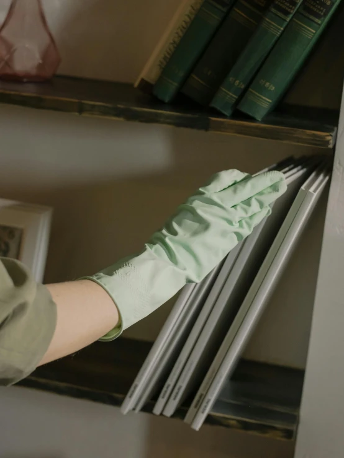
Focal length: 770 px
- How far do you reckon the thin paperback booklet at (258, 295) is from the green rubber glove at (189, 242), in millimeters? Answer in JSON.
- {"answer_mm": 115}
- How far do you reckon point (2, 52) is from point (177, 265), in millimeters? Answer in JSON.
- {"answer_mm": 358}
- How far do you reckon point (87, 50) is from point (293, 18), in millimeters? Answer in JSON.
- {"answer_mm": 302}
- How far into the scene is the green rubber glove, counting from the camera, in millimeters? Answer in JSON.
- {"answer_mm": 767}
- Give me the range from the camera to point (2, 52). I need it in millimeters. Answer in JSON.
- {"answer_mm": 917}
